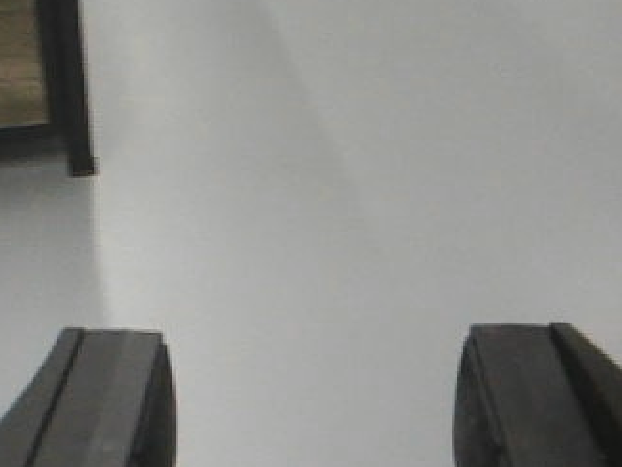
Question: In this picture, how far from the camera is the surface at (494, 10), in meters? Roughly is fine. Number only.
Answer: 2.29

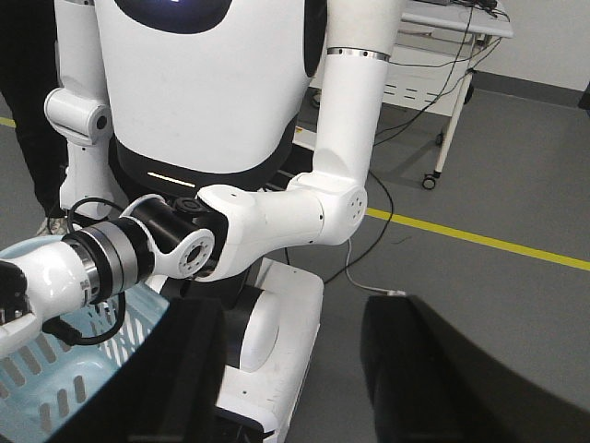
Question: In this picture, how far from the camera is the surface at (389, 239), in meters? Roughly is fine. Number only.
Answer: 1.86

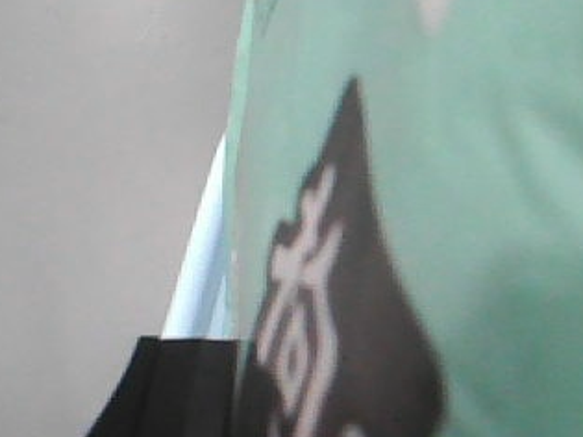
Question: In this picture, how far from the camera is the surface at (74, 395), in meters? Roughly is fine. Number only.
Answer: 1.15

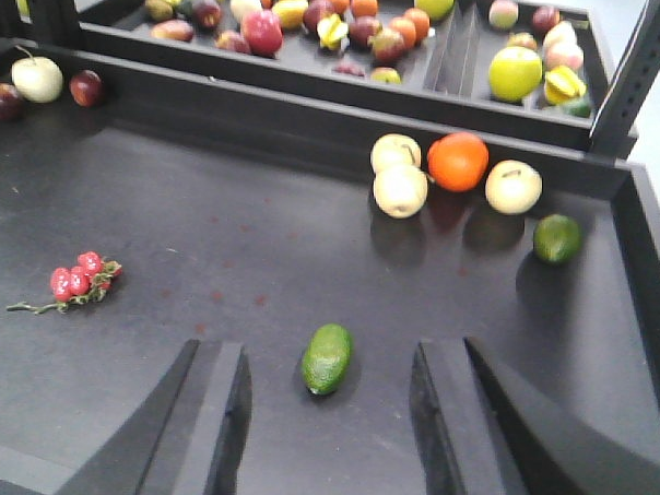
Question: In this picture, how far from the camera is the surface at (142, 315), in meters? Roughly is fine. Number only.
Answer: 0.65

